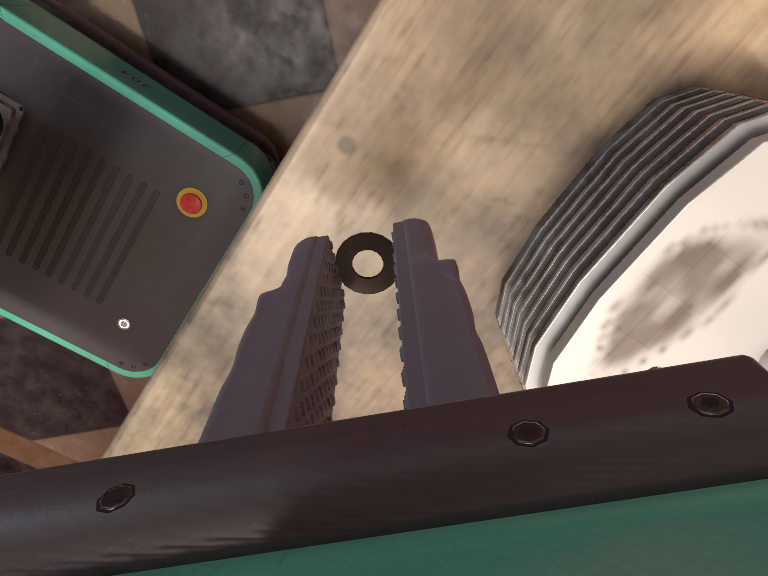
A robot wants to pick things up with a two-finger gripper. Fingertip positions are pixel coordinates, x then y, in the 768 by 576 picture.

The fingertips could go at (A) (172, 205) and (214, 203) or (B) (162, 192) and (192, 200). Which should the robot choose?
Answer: A

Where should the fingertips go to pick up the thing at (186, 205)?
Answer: [[178, 189], [206, 214]]

